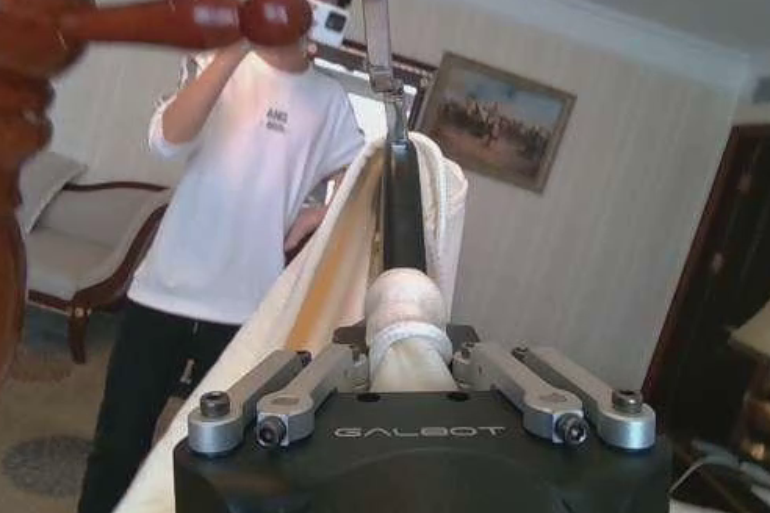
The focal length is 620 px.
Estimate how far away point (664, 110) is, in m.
3.575
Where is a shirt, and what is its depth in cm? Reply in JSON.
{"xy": [279, 130], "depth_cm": 140.6}
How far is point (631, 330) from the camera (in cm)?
368.8
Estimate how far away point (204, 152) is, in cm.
136.2
